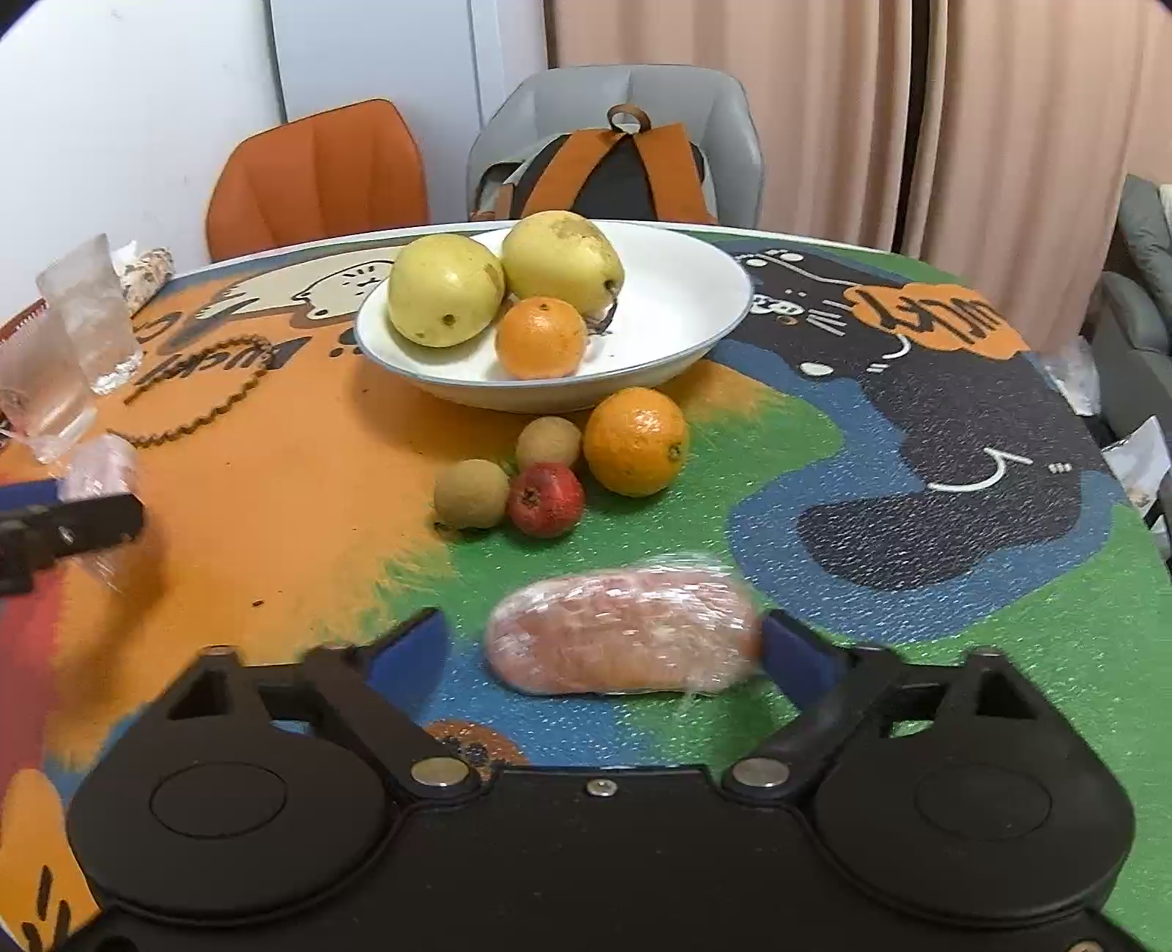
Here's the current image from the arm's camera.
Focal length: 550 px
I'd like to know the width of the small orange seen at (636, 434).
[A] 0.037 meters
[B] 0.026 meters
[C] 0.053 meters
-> A
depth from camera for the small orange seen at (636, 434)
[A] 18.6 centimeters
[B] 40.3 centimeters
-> A
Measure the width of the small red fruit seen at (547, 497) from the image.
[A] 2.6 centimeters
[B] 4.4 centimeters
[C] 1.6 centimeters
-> A
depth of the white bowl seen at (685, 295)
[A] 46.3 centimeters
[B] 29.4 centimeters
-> B
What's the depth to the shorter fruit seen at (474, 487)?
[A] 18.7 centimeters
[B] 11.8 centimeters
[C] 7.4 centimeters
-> A
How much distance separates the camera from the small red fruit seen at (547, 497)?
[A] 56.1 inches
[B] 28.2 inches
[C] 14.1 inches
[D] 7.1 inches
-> D
